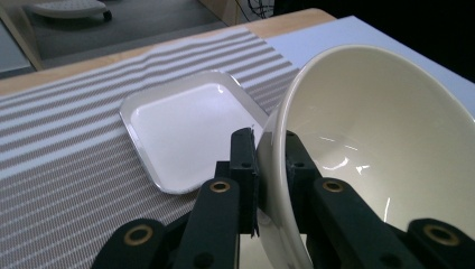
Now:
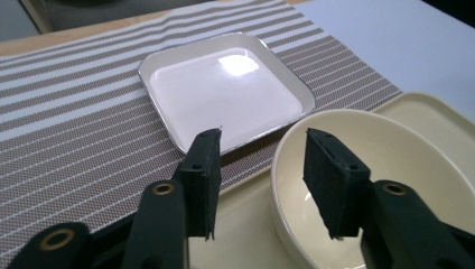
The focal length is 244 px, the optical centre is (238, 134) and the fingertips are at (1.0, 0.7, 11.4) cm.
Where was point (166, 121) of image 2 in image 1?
[144, 158]
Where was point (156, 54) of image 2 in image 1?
[136, 93]
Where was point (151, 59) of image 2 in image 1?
[132, 98]
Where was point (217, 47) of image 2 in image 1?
[193, 84]
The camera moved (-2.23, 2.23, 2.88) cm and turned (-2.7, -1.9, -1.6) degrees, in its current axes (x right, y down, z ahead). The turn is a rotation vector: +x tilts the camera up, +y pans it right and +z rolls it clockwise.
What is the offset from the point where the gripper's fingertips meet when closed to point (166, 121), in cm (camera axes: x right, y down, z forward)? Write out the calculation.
Same point in image 1: (144, 158)
Lens distortion: small
Without the rotation = (144, 158) rotated by (2.7, 1.9, 1.6) degrees = (153, 144)
Disparity in y = 144 - 121 = 23 px
Pixels from centre = 144 - 134 = 10 px
Depth = (focal length · move down - pixels from centre · move ahead) / disparity = (244 · 2.23 - 10 · 2.88) / 23 = (544.12 - 28.8) / 23 = 515.32 / 23 = 22.4 cm
Right of the camera = (x - centre x) · depth / focal length = (166 - 238) · 22.4 / 244 = -6.6 cm
Down from the camera = (y - centre y) · depth / focal length = (121 - 134) · 22.4 / 244 = -1.2 cm
From the fingertips = (right, down, depth) - fingertips = (-6.6, -1.2, 22.4) - (1.0, 0.7, 11.4) = (-7.6, -1.9, 11.0) cm
Between the fingers? no
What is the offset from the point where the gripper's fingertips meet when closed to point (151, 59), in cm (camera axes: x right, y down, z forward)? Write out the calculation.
Same point in image 1: (132, 98)
Lens distortion: small
Without the rotation = (132, 98) rotated by (2.7, 1.9, 1.6) degrees = (142, 84)
Disparity in y = 84 - 59 = 25 px
Pixels from centre = 84 - 134 = -50 px
Depth = (focal length · move down - pixels from centre · move ahead) / disparity = (244 · 2.23 - (-50) · 2.88) / 25 = (544.12 - (-144)) / 25 = 688.12 / 25 = 27.5 cm
Right of the camera = (x - centre x) · depth / focal length = (151 - 238) · 27.5 / 244 = -9.8 cm
Down from the camera = (y - centre y) · depth / focal length = (59 - 134) · 27.5 / 244 = -8.5 cm
From the fingertips = (right, down, depth) - fingertips = (-9.8, -8.5, 27.5) - (1.0, 0.7, 11.4) = (-10.8, -9.2, 16.1) cm
Between the fingers? no
